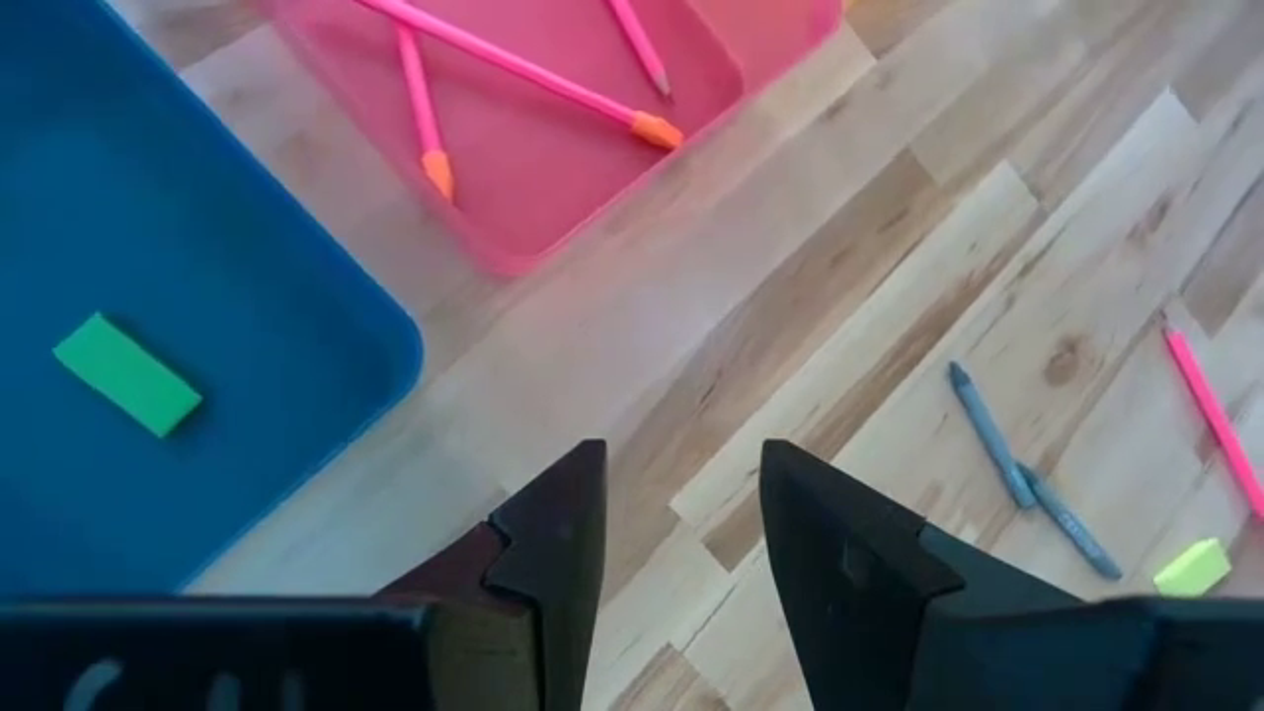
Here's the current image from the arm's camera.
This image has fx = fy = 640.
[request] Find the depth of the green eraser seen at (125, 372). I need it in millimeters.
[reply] About 230 millimeters
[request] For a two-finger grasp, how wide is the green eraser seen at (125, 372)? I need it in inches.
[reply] About 0.9 inches
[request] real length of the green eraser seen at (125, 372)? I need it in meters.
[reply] About 0.049 meters
